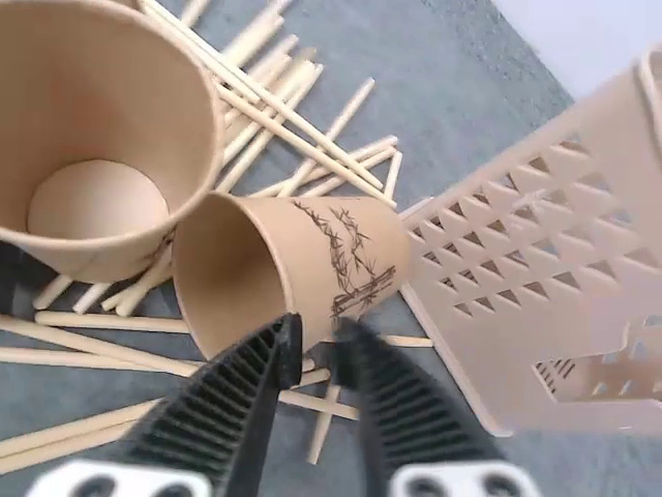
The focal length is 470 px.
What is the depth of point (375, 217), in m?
0.221
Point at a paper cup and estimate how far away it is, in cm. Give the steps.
Pixel: (256, 259)
Opposite edges: (175, 275), (405, 275)
Apparent span = 405 - 175 = 230 px
True span ~ 10.9 cm
Distance = focal length * true span / apparent span = 470 * 10.9 / 230 = 22.3 cm
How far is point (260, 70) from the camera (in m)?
0.279
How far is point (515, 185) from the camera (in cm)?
19.8
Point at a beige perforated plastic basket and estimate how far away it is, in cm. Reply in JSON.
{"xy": [534, 287], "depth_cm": 21.2}
